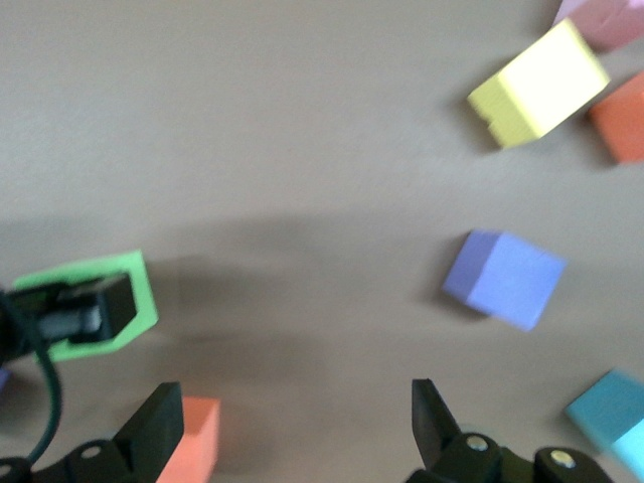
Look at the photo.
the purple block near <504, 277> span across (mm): 77
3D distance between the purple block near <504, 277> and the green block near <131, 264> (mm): 318
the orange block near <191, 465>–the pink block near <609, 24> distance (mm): 487
